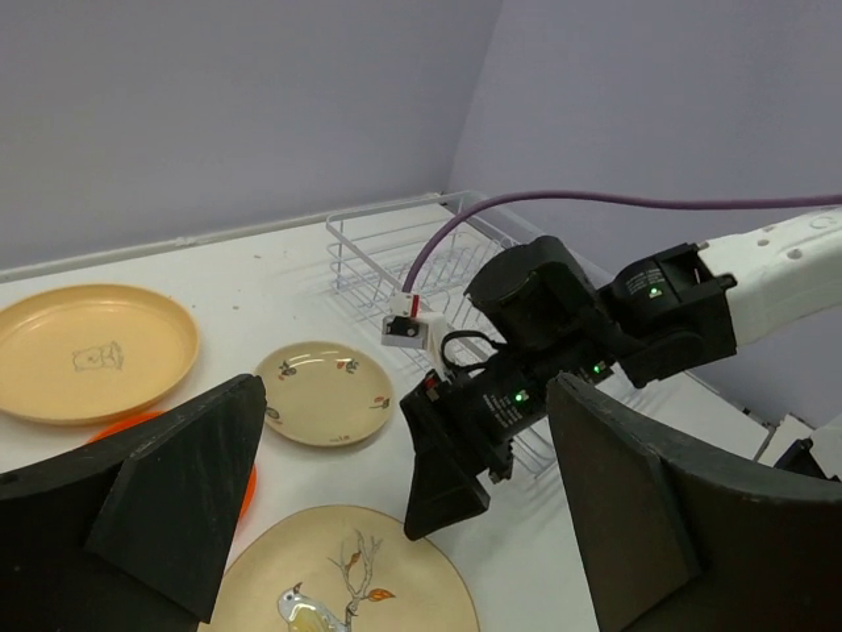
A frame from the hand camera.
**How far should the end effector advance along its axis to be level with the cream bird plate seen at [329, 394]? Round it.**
21 centimeters.

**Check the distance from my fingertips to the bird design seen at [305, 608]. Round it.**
32 centimeters.

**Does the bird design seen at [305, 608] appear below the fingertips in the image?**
Yes.

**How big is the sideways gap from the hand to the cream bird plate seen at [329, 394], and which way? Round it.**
10 centimeters to the left.

